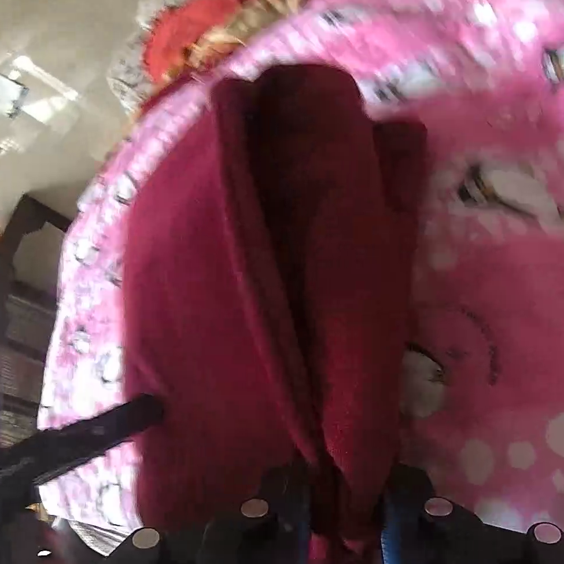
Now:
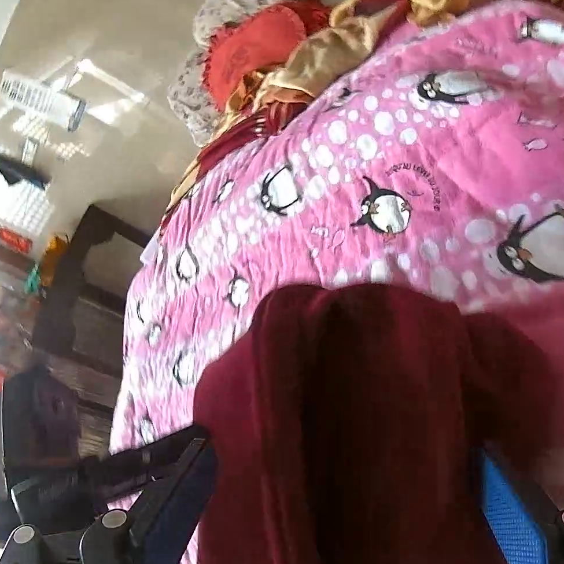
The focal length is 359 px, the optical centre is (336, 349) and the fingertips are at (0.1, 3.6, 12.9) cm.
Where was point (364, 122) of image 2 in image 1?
[283, 46]
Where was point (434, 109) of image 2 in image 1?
[336, 30]
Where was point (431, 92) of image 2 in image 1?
[335, 21]
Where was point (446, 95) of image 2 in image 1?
[345, 20]
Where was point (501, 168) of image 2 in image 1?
[381, 53]
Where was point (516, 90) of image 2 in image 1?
[397, 12]
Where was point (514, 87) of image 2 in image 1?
[396, 12]
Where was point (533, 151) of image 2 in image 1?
[404, 39]
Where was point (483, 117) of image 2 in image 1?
[371, 28]
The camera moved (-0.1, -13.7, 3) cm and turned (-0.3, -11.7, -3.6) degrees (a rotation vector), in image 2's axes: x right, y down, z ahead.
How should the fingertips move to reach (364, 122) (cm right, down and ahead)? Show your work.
Same point in image 1: (283, 46)
Lens distortion: too large to triangulate
Estimated depth ≈ 23.8 cm
Right of the camera ≈ 2.1 cm
Down from the camera ≈ -17.7 cm
Offset = (right, down, depth) - fingertips = (2.1, -17.7, 23.8) - (0.1, 3.6, 12.9) = (2.0, -21.3, 10.9) cm
Between the fingers? no
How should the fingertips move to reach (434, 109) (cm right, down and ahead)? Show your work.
Same point in image 1: (336, 30)
Lens distortion: too large to triangulate
Estimated depth ≈ 19.9 cm
Right of the camera ≈ 6.7 cm
Down from the camera ≈ -16.6 cm
Offset = (right, down, depth) - fingertips = (6.7, -16.6, 19.9) - (0.1, 3.6, 12.9) = (6.6, -20.2, 7.0) cm
Between the fingers? no
